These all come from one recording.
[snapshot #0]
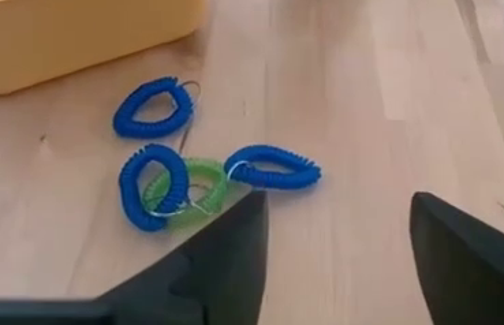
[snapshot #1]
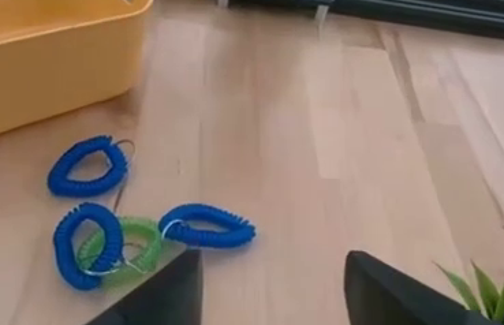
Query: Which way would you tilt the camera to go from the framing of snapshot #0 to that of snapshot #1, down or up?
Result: up
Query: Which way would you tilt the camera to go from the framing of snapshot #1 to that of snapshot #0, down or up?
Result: down
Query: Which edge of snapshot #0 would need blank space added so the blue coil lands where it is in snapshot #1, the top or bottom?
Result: top
